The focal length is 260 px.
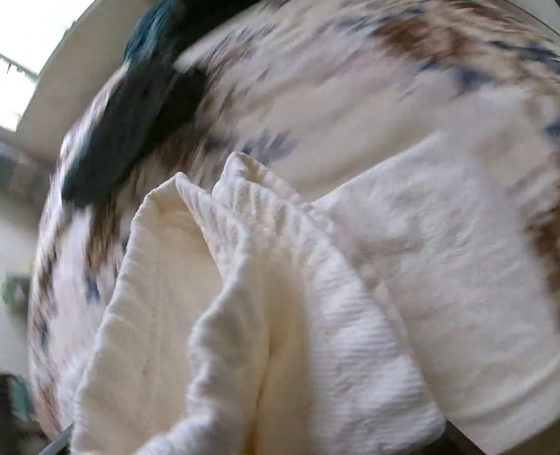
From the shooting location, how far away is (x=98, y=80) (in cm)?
116.4

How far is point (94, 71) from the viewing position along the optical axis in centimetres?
109.7

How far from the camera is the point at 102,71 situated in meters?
1.129

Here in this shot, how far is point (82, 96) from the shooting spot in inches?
46.37
